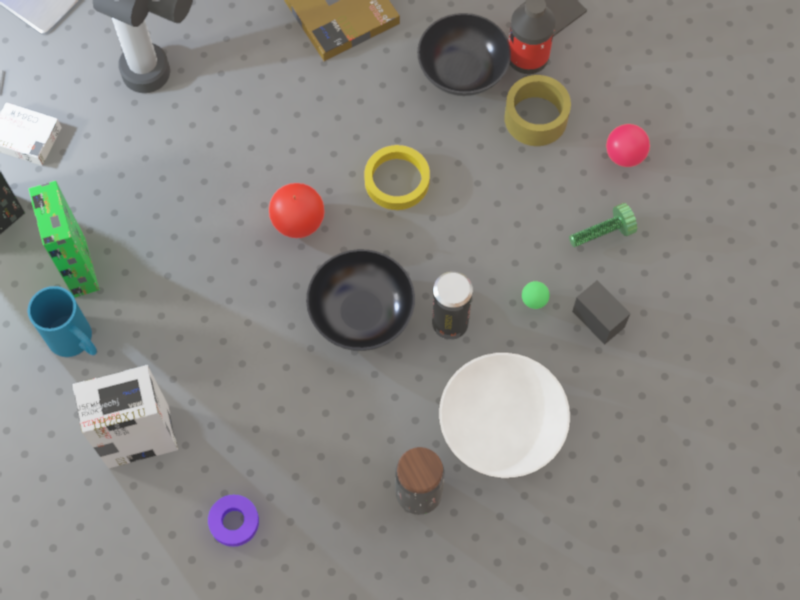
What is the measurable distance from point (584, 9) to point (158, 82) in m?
0.685

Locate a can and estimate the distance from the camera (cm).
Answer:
[451, 305], 187.2 cm

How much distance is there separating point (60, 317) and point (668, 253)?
0.900 metres

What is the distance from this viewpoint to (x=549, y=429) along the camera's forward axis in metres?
1.925

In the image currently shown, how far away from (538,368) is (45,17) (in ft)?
3.186

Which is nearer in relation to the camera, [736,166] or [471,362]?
[471,362]

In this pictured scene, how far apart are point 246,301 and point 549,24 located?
616 millimetres

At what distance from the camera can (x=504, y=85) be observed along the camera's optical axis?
2.155 meters

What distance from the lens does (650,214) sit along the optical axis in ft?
6.788

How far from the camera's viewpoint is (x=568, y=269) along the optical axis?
2.035m

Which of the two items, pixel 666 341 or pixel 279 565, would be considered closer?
pixel 279 565

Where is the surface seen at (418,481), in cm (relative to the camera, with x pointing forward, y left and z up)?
(178.6, -2.4, -23.6)

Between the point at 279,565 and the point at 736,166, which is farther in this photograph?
the point at 736,166

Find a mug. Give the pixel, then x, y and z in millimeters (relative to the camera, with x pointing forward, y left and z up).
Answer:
(55, 314), at (1987, 498, -21)

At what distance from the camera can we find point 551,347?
1.988m

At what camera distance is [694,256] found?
2042 mm

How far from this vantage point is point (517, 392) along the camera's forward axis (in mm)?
1956

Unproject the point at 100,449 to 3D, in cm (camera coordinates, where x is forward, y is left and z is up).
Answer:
(184.0, 40.1, -20.0)

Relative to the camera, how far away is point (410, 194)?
2056mm
